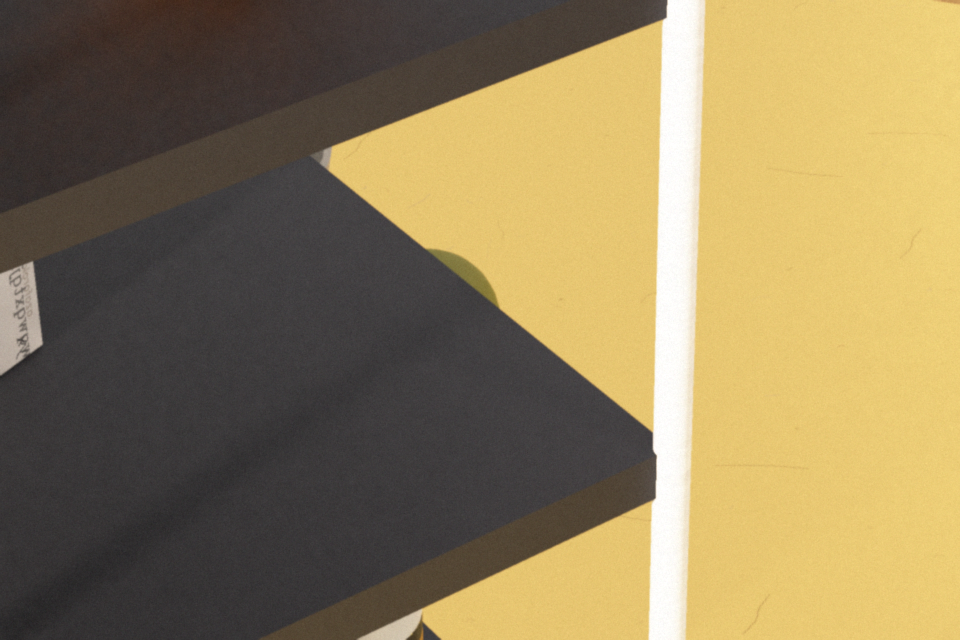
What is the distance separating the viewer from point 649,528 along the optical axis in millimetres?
1190

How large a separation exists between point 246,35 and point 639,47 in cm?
67.3

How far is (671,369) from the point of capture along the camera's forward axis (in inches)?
35.99

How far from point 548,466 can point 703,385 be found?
0.34 m

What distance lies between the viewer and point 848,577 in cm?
116.6

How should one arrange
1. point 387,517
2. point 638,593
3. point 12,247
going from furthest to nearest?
1. point 638,593
2. point 387,517
3. point 12,247

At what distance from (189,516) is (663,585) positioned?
5.81 inches

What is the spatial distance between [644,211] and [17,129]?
2.004 feet

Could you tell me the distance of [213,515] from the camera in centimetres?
91.5

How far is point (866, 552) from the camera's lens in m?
1.18

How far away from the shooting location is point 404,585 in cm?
89.7

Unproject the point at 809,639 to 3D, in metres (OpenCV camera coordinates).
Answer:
(0.117, 0.114, 1.138)

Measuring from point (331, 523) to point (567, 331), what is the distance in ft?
1.28

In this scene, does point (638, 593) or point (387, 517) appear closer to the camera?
point (387, 517)

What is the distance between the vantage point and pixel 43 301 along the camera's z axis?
39.46 inches

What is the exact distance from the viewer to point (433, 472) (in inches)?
36.61

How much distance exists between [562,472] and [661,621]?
0.07 meters

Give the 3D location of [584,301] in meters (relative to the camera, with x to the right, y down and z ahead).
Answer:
(0.043, -0.008, 1.308)

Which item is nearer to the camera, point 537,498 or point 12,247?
point 12,247

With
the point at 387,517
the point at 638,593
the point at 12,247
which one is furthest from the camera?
the point at 638,593

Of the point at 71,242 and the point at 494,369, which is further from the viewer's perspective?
the point at 494,369

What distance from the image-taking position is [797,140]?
1405mm

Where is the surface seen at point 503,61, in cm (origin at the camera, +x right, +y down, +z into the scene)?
(0.6, -6.6, 82.1)
